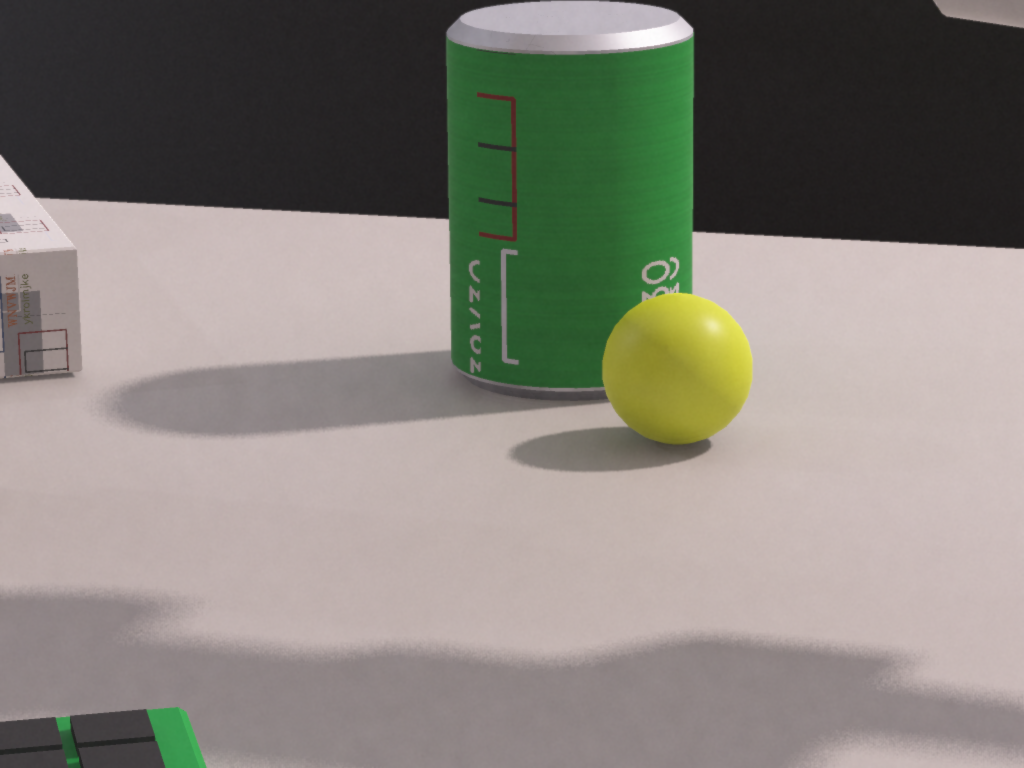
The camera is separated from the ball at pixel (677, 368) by 0.923 metres.
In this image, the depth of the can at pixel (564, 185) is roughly 0.972 metres.
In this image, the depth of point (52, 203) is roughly 1.274 metres.
